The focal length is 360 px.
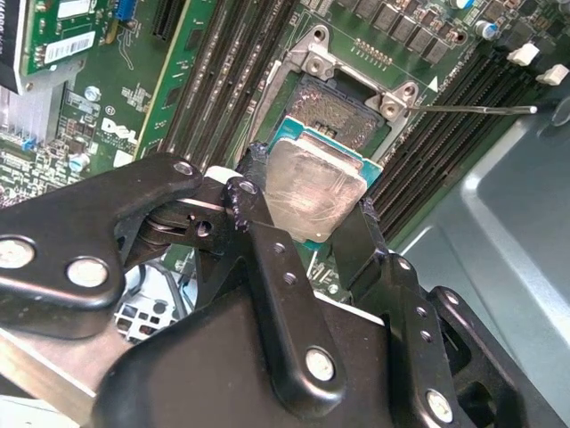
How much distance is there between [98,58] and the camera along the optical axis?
7.06 inches

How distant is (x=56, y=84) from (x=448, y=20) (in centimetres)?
17.9

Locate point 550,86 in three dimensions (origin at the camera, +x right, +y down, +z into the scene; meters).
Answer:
(0.139, -0.065, 0.181)

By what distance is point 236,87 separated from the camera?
0.609 ft

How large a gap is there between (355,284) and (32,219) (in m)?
0.098

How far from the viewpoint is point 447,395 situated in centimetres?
7.0

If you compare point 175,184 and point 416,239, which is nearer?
point 175,184

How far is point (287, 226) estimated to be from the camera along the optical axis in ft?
0.511

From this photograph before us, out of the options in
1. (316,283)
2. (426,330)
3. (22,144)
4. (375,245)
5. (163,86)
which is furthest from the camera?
(316,283)

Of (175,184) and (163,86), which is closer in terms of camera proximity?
(175,184)

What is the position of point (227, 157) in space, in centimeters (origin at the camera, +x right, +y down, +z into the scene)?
(-3.3, -3.2, 20.9)

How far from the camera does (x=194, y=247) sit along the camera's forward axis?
10.5 centimetres

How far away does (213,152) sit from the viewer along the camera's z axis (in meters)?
0.207

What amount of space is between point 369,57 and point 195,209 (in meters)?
0.128

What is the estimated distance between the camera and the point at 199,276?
0.104 meters

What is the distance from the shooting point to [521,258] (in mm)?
164

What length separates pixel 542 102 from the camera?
185 millimetres

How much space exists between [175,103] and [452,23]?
0.142 metres

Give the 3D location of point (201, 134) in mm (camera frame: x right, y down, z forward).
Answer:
(-46, -44, 199)

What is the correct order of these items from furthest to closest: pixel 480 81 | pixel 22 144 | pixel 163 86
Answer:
pixel 22 144
pixel 480 81
pixel 163 86

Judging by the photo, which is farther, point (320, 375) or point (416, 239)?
point (416, 239)

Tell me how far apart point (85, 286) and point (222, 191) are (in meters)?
0.059

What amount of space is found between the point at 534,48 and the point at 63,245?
0.646 feet
